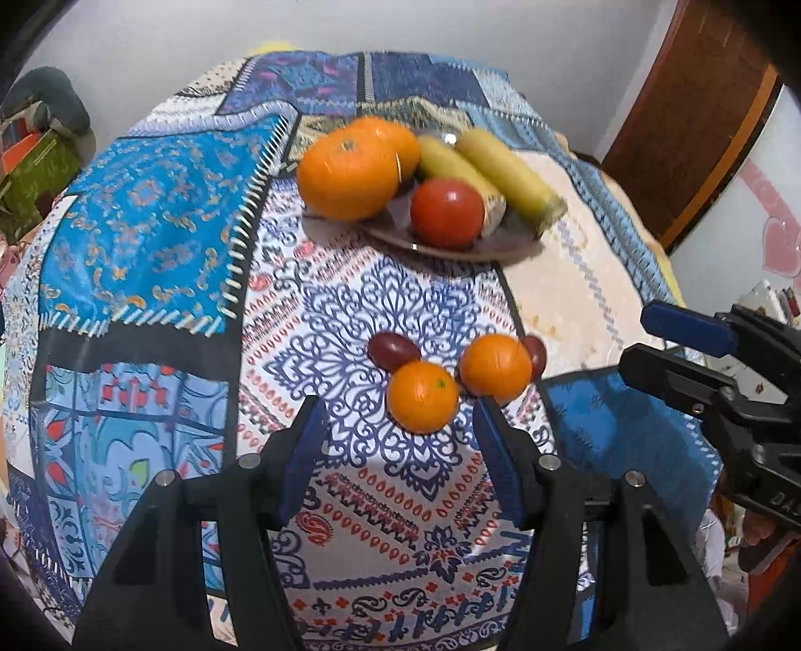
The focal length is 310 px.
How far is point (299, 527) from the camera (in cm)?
10.6
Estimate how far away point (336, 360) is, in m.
0.157
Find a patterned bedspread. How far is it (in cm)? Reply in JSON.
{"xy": [176, 279], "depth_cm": 16.6}
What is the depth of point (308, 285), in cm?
18.2
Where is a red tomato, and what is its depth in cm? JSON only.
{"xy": [446, 209], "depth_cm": 17.4}
